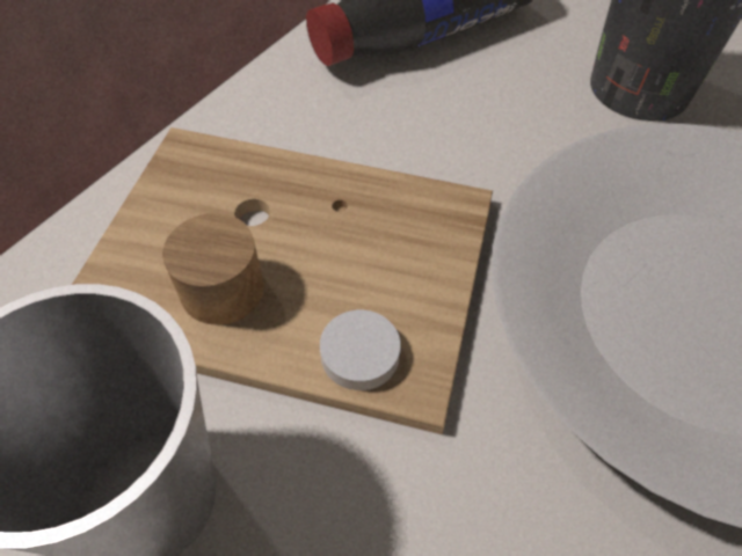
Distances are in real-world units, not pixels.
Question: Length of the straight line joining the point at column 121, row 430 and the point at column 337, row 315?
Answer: 4 in

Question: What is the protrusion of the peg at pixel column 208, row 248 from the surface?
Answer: 1 in

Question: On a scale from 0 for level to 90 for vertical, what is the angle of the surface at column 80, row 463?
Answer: 83 deg

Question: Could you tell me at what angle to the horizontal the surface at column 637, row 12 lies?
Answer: 88 deg

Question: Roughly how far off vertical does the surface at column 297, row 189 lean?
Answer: 90 deg

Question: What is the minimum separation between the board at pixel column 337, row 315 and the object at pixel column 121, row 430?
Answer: 1 in

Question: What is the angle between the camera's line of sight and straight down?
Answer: 34 deg

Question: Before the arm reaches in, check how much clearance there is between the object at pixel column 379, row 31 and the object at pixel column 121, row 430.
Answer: 8 in

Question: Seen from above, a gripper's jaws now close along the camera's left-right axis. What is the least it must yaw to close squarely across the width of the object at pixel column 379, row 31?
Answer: 58 deg

